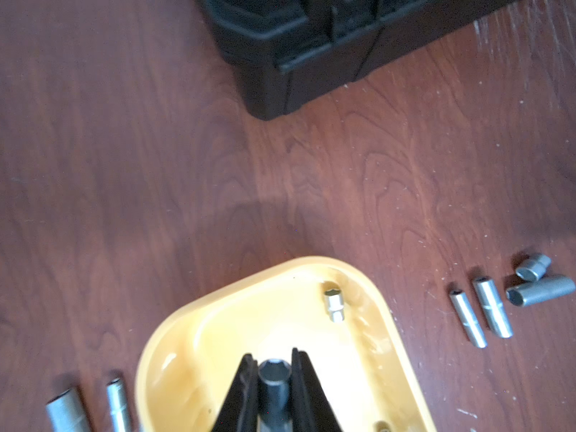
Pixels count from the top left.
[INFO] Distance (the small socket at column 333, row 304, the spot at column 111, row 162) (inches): 9.2
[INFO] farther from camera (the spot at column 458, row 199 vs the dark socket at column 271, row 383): spot at column 458, row 199
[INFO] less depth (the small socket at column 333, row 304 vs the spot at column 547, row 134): small socket at column 333, row 304
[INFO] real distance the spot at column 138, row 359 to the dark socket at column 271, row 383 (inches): 7.7
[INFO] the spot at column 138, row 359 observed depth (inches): 8.1
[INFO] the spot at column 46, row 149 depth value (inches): 8.3
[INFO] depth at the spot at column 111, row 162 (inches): 8.5
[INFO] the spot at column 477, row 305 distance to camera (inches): 9.0
